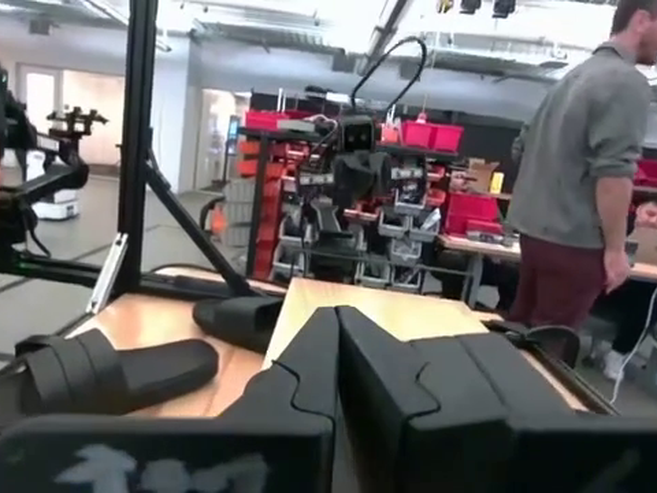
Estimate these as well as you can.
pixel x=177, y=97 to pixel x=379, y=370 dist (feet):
17
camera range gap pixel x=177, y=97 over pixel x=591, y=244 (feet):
10
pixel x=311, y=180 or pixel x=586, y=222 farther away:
pixel x=586, y=222
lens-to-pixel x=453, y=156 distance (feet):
7
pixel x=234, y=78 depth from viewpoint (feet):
15
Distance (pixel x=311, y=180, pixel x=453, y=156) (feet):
6
